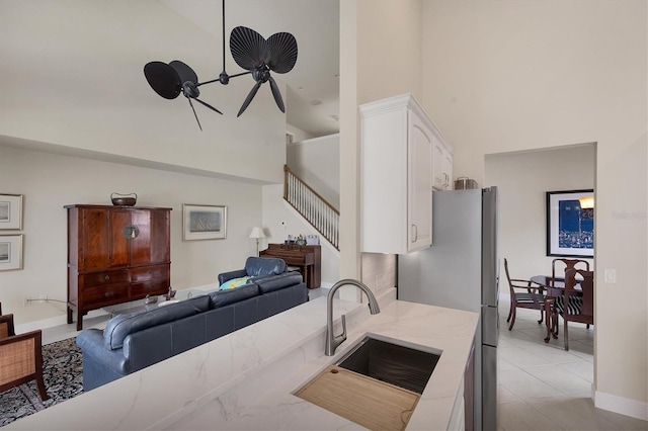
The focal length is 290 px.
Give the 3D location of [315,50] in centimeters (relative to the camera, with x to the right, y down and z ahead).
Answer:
(-16, -307, 543)

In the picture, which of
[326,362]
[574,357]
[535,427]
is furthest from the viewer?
[574,357]

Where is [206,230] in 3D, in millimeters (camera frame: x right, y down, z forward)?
(-2506, 312, 6207)

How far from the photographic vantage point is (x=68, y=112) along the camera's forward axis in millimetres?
3742

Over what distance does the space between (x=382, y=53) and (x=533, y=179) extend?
4.56m

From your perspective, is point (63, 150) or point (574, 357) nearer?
point (574, 357)

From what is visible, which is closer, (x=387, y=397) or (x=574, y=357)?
(x=387, y=397)

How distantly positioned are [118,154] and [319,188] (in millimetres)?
4656

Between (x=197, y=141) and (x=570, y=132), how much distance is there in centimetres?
518

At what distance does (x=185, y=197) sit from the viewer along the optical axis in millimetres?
5859

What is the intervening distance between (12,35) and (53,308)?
353 cm

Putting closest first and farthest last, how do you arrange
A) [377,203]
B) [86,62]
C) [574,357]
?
[377,203] → [574,357] → [86,62]

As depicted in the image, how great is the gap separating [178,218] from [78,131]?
2.27 metres

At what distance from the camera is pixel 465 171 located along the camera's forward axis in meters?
3.02

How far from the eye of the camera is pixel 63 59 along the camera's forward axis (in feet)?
12.1

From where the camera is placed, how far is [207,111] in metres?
5.34

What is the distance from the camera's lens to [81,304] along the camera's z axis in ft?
13.3

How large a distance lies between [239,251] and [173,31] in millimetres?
4428

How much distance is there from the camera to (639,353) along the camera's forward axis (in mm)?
2281

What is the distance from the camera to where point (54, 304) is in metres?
4.25

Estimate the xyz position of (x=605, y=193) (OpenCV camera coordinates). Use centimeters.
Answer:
(231, -18, 239)

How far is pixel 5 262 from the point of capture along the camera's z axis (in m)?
3.82

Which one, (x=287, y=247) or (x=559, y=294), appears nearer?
(x=559, y=294)
